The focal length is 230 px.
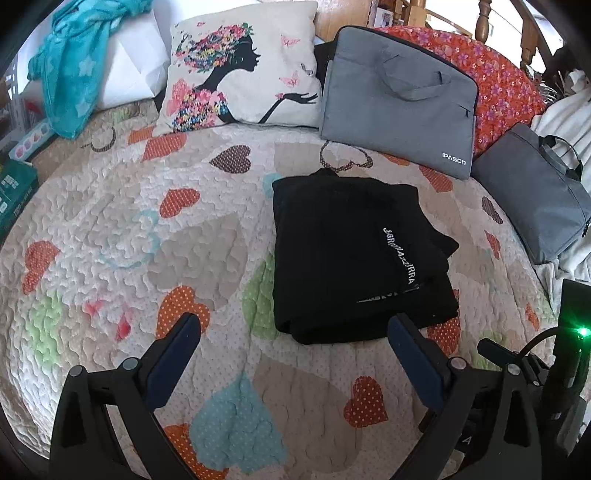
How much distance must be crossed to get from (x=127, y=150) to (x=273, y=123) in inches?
12.28

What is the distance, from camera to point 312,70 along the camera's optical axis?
36.7 centimetres

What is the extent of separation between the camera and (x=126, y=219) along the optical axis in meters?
0.254

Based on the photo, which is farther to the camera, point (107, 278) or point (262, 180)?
point (262, 180)

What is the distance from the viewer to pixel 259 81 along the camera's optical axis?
35.0 centimetres

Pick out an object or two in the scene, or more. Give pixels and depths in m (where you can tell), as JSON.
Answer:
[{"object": "black pants", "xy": [355, 259], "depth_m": 0.188}, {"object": "grey IPASON laptop bag", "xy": [399, 100], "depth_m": 0.365}, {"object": "orange floral pillow", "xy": [502, 85]}, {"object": "teal blanket", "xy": [74, 70]}]

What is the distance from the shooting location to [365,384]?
16.5 centimetres

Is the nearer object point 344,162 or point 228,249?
point 228,249

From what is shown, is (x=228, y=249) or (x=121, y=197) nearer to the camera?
(x=228, y=249)

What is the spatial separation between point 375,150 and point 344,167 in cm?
12.3

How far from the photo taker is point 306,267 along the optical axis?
0.188 m

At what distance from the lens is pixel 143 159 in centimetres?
33.6

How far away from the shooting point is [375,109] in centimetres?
38.0

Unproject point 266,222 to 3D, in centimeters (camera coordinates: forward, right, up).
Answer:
(27.9, -3.4, 3.2)

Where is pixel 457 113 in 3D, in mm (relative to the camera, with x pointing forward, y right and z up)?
(358, 384, 318)

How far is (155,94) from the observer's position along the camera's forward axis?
1.408 feet

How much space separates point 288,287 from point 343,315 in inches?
1.95

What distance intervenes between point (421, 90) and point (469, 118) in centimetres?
15.6
